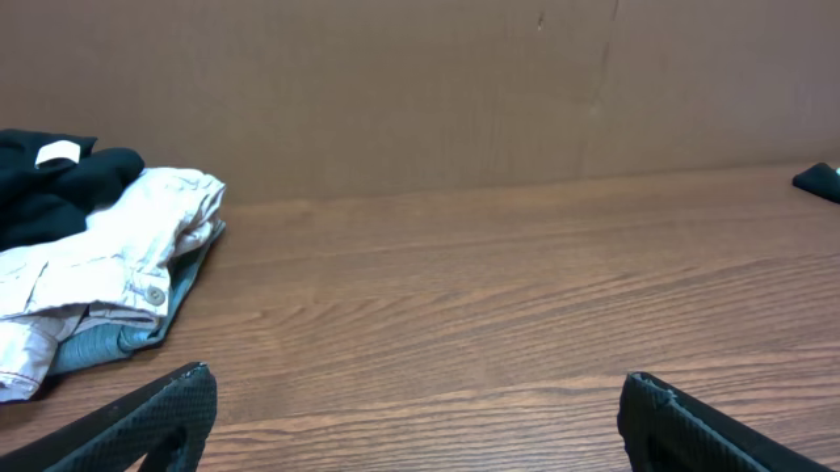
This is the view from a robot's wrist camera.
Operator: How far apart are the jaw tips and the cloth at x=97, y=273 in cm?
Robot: roughly 32.2cm
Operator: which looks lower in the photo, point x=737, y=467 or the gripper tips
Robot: Point x=737, y=467 is lower in the photo.
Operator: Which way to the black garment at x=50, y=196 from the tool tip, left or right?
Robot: From what I can see, left.
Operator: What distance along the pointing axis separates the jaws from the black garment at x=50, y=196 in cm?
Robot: 25.7cm along the approach axis.
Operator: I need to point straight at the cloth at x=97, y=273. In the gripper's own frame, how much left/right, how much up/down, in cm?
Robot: You'd move 23.9cm to the left and 9.0cm down.
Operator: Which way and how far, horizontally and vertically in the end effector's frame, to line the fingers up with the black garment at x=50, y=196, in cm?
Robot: You'd move 30.7cm to the left and 5.1cm down.
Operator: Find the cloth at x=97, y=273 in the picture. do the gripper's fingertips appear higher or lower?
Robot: In the picture, the gripper's fingertips appear lower than the cloth at x=97, y=273.
